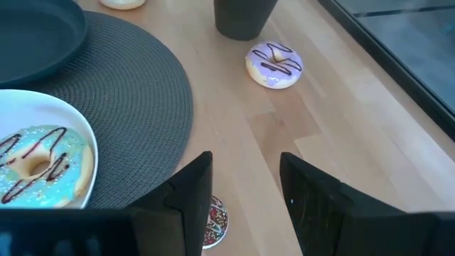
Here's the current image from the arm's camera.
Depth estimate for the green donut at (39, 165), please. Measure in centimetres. 21.0
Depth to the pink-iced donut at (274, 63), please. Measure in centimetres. 32.2
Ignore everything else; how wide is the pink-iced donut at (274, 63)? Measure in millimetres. 81
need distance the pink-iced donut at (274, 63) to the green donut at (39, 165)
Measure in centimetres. 29.2
